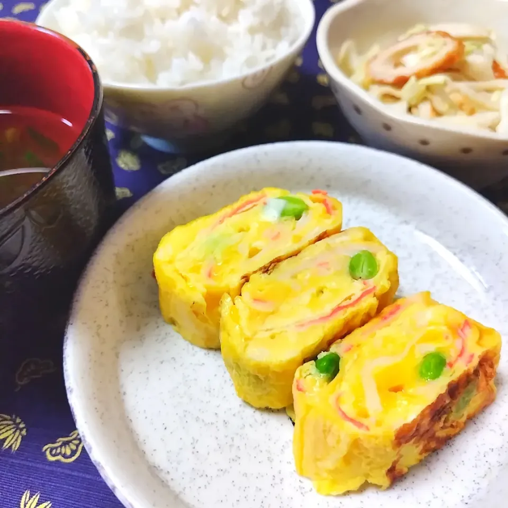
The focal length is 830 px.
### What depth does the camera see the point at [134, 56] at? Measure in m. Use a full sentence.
Measured from the camera, the point at [134, 56] is 0.279 m away.

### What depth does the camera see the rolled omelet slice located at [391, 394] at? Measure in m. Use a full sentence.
Measured from the camera, the rolled omelet slice located at [391, 394] is 0.222 m away.

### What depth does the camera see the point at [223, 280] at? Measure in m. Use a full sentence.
Measured from the camera, the point at [223, 280] is 0.246 m away.

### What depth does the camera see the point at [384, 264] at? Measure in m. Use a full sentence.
Measured from the camera, the point at [384, 264] is 0.247 m away.

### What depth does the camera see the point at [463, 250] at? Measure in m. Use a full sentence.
Measured from the camera, the point at [463, 250] is 0.272 m away.

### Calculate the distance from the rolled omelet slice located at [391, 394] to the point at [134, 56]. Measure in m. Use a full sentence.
As the crow flies, the rolled omelet slice located at [391, 394] to the point at [134, 56] is 0.142 m.

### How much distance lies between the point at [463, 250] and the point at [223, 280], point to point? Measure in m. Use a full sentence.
The real-world distance between the point at [463, 250] and the point at [223, 280] is approximately 0.083 m.

